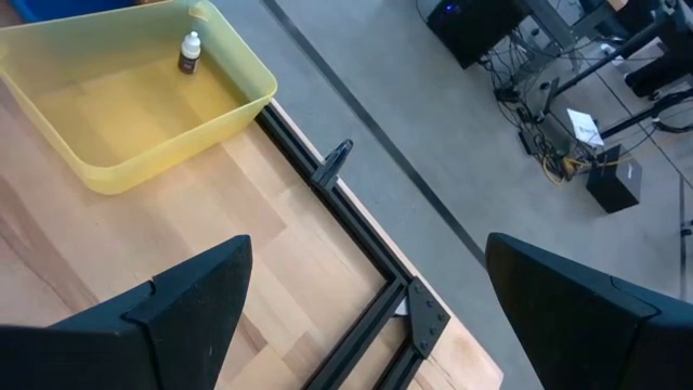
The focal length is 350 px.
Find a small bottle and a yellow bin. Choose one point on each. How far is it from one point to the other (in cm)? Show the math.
Small bottle: pixel (191, 49), depth ~ 34.8 cm
Yellow bin: pixel (128, 115), depth ~ 32.6 cm
Gap across the image ~ 8.6 cm
Depth gap = 34.8 - 32.6 = 2.2 cm
Distance = sqrt(gap across the image**2 + depth gap**2) = sqrt(8.6**2 + 2.2**2) = 8.9 cm
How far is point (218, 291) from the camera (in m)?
0.083
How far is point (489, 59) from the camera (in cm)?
254.4
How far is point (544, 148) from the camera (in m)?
2.425
